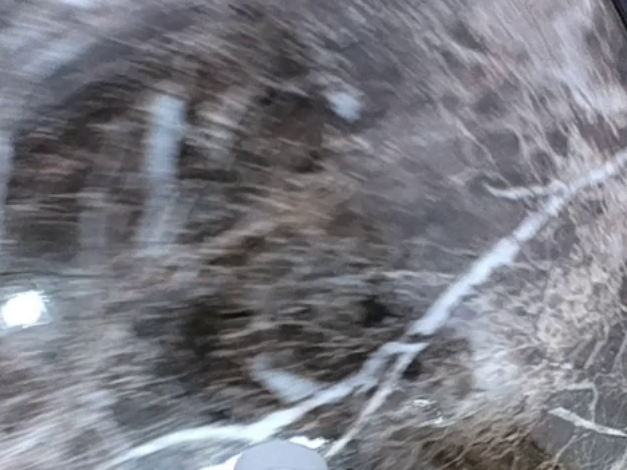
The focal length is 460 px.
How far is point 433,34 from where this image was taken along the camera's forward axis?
11.6cm

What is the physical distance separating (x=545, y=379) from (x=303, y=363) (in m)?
0.076

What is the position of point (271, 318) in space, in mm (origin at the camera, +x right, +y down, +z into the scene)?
(-11, 21, 117)

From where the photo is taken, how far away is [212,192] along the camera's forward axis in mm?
114

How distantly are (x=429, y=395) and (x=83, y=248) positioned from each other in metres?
0.104

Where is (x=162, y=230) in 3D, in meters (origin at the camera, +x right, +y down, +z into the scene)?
(-0.038, -0.001, 0.113)

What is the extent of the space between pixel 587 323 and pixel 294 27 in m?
0.123

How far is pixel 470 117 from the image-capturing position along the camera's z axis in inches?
4.65

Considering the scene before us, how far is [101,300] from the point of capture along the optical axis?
4.45 inches

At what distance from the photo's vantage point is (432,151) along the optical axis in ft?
0.387

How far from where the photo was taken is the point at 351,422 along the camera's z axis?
0.121m

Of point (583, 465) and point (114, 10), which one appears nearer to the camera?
point (114, 10)

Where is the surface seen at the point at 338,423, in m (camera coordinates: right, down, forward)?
(0.007, 0.053, 0.121)

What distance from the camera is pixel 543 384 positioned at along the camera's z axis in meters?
0.126

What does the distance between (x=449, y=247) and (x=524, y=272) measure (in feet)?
0.083

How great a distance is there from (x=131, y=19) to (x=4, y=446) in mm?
136

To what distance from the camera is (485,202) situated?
0.394 ft

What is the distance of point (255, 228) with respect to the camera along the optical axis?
0.115m

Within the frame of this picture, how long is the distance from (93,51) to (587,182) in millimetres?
147
